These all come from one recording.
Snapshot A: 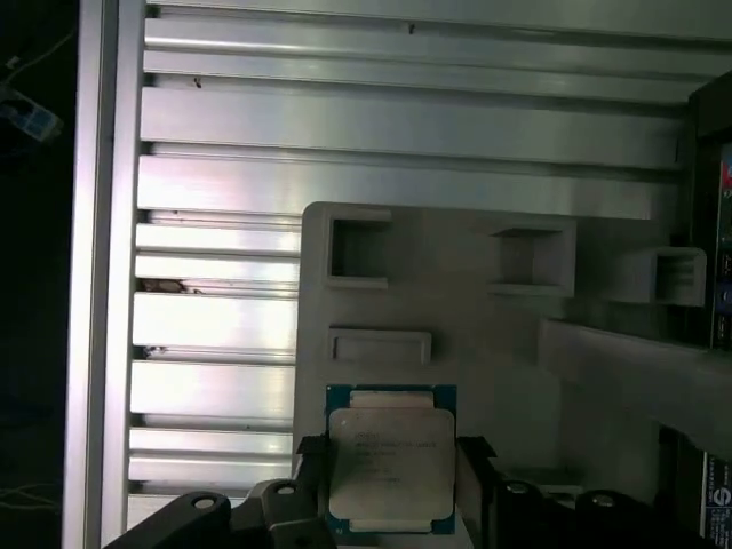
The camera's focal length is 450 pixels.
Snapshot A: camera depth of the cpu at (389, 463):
0.147 meters
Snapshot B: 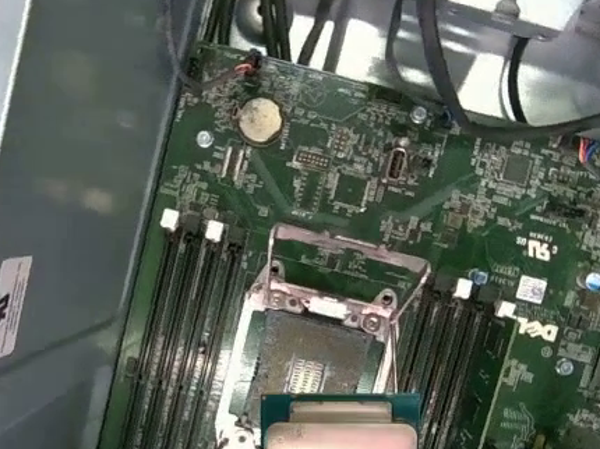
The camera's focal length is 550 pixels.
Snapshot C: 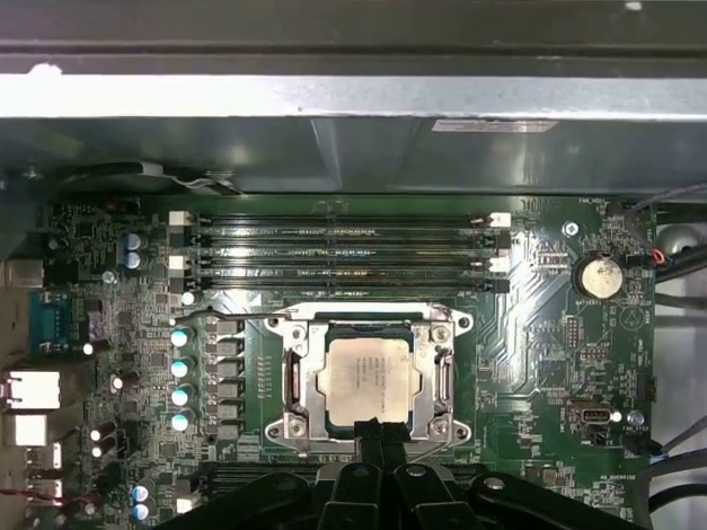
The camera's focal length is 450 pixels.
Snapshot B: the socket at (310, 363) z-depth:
0.262 meters
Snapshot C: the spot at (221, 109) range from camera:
0.073 meters
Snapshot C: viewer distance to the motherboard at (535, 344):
0.224 meters
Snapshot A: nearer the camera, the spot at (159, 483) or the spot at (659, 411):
the spot at (659, 411)
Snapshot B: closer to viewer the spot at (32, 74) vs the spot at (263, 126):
the spot at (32, 74)
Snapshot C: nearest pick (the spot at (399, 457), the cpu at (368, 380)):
the spot at (399, 457)
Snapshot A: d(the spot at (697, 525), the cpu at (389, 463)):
0.230 meters
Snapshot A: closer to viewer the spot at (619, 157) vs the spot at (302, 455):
the spot at (302, 455)
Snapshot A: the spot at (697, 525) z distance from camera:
0.258 meters
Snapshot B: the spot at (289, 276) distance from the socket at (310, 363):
0.043 meters
